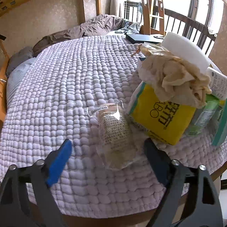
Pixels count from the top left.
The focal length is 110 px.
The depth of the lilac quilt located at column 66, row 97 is 14.7 centimeters.
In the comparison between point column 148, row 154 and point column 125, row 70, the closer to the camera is point column 148, row 154.
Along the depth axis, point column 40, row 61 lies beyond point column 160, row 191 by 12.1 centimeters.
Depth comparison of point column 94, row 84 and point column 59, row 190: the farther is point column 94, row 84.
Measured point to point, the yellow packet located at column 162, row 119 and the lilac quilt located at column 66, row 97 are 13.0 centimeters apart.
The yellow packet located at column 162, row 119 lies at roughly 10.1 centimeters from the camera.
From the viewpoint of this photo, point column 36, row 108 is 13.6 centimeters away.
